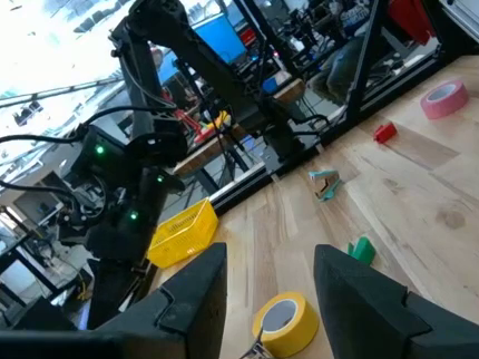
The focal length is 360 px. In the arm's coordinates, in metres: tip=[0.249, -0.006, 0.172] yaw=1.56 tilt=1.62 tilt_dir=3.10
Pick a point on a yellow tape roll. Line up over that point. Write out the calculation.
Yellow tape roll: at (285, 322)
Where the gripper would land: below the image
Gap right in the image ≈ -0.067 m
Gap up in the image ≈ 0.197 m
Image right, in the arm's axes = (cos(yaw), sin(yaw)) = (cos(1.56), sin(1.56)) = (0.011, 1.000)
Image up, in the arm's axes = (-sin(yaw), cos(yaw)) = (-1.000, 0.011)
Move = gap right · image right + gap up · image up = -0.067 · (0.011, 1.000) + 0.197 · (-1.000, 0.011) = (-0.198, -0.065) m
New position = tip + move = (0.249, -0.006) + (-0.198, -0.065) = (0.051, -0.071) m
Distance to move = √((-0.198)² + (-0.065)²) = 0.208 m
Lined up before moving (within 0.02 m)? 0.208 ≥ 0.02, so no
